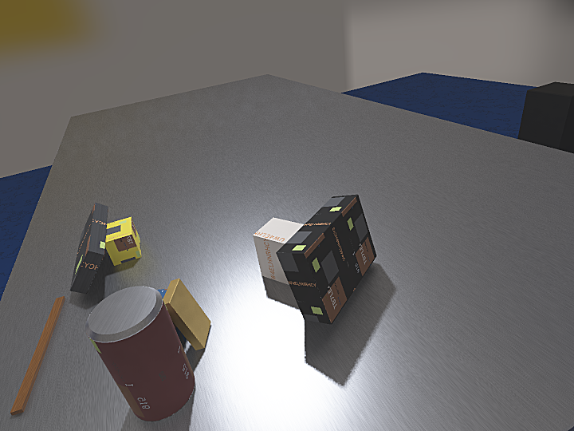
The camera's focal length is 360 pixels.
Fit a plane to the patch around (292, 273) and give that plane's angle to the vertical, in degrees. 0 degrees
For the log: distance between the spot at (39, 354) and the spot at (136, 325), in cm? 24.3cm
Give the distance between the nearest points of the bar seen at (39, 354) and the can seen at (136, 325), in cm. 11.9cm
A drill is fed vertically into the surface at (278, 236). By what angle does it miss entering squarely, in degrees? 0 degrees
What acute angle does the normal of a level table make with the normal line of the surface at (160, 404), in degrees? 90 degrees
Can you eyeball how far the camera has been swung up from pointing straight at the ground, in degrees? 60 degrees
